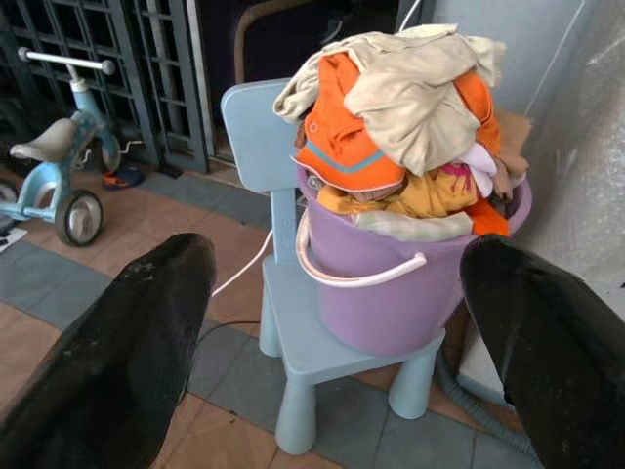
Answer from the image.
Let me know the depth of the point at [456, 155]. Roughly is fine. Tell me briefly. Looks like 448 millimetres.
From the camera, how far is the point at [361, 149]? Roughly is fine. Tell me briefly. Looks like 449 millimetres.
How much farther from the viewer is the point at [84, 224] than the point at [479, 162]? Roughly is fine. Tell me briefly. The point at [84, 224] is 765 millimetres farther back.
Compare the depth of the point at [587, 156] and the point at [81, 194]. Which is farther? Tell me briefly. Farther: the point at [81, 194]
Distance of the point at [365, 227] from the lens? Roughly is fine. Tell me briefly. Approximately 444 millimetres.
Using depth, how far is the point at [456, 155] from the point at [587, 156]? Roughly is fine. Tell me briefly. Close to 221 millimetres.
